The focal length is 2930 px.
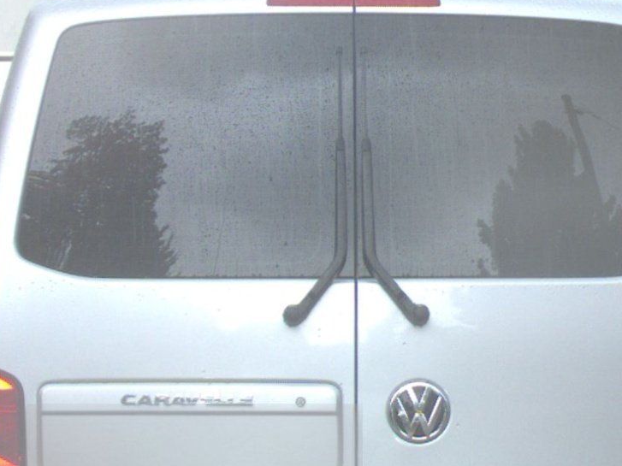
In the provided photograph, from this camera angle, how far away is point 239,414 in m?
6.23

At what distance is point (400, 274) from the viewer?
6.29 m

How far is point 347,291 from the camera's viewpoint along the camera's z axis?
6.32 m

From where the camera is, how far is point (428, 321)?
6224 millimetres

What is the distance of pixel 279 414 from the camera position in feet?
20.3
